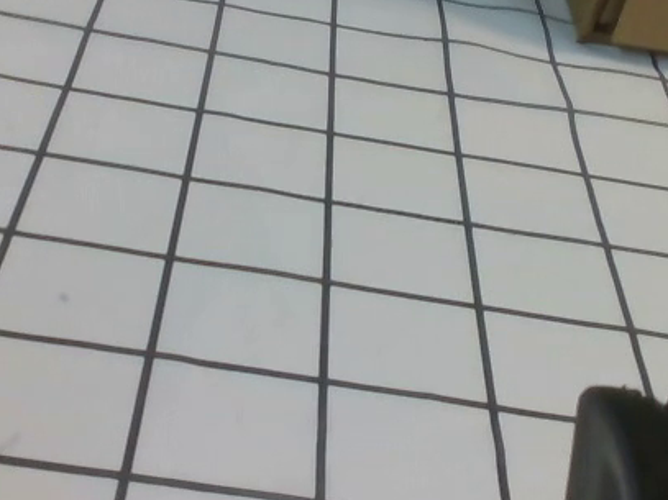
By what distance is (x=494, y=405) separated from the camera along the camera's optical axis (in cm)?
26.8

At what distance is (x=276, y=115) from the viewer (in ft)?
1.135

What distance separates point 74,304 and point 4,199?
0.047m

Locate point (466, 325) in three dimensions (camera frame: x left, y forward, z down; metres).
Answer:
(-0.038, 0.288, 0.022)

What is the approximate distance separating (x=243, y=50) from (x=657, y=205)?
6.20 inches

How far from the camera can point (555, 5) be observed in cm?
44.3

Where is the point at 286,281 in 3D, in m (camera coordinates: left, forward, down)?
(0.014, 0.287, 0.009)

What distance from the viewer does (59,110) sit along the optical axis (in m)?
0.325

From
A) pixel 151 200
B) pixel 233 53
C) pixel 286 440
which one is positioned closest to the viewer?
pixel 286 440

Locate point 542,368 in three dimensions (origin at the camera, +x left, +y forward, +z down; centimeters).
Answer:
(-5.8, 28.1, 3.3)

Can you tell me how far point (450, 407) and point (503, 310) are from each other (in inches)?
1.69

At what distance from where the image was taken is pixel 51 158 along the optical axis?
30.7 cm

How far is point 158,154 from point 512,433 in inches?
5.54

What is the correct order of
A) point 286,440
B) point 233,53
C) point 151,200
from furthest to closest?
point 233,53 → point 151,200 → point 286,440

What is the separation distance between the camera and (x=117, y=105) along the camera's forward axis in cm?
33.3

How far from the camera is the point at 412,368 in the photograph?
27.2cm

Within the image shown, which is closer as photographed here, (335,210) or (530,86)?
(335,210)

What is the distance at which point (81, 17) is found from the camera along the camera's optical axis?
368 mm

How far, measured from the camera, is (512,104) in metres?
0.379

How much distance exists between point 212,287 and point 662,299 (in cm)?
13.8

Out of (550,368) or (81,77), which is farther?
(81,77)

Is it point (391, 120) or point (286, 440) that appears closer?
point (286, 440)

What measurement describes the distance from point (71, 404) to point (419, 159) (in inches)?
6.03
